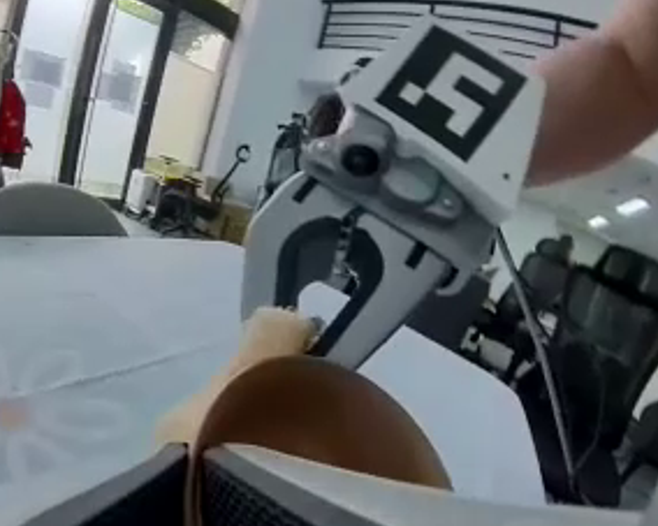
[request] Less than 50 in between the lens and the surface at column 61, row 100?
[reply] no
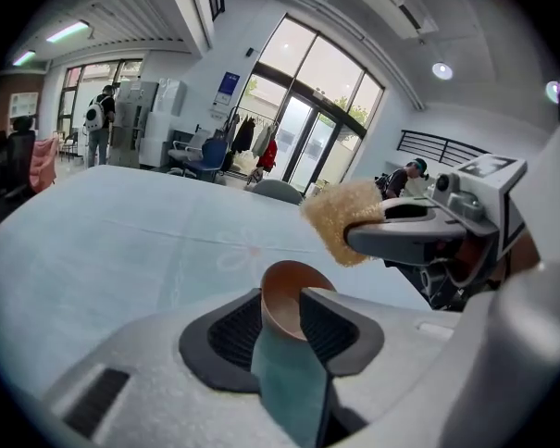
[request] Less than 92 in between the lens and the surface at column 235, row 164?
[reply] no
